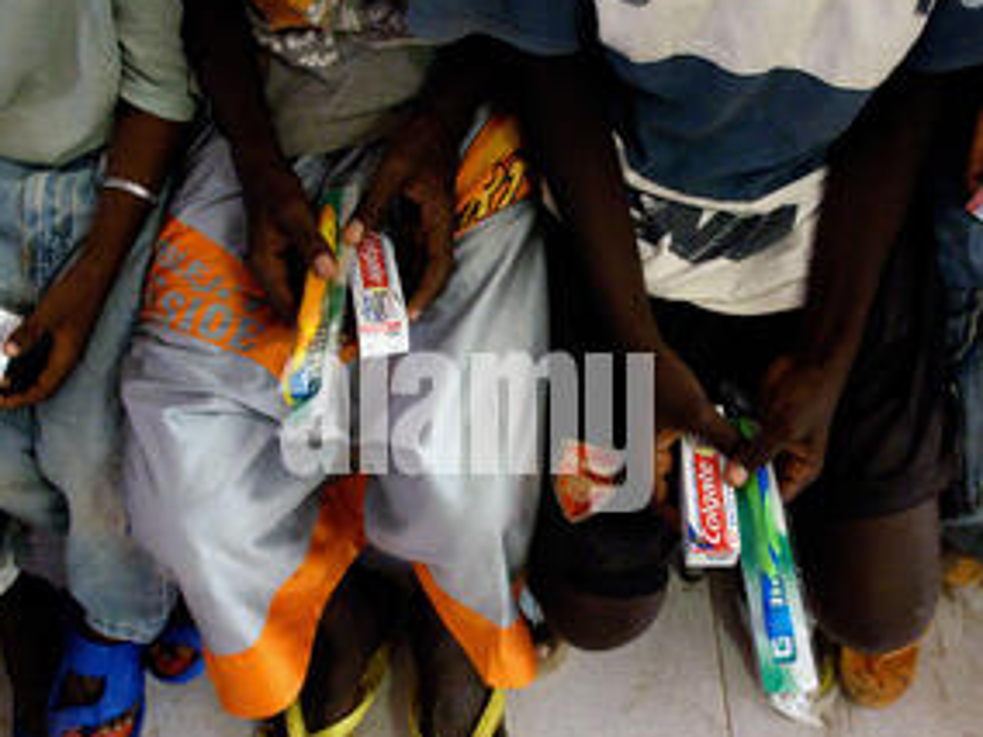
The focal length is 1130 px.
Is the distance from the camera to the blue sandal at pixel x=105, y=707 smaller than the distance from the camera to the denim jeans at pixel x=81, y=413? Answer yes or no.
no
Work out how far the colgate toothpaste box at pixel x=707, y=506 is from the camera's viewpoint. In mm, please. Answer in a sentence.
The range from the camera to the colgate toothpaste box at pixel x=707, y=506 is 809 mm.
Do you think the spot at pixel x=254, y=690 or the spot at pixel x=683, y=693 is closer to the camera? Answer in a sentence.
Between the spot at pixel x=254, y=690 and the spot at pixel x=683, y=693, the one that comes first in depth is the spot at pixel x=254, y=690.
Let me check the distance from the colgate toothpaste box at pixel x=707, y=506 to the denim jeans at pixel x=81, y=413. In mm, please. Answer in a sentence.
The distance from the colgate toothpaste box at pixel x=707, y=506 to the denim jeans at pixel x=81, y=413 is 485 mm.
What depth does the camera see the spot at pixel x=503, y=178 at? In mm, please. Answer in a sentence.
The spot at pixel x=503, y=178 sits 886 mm from the camera.
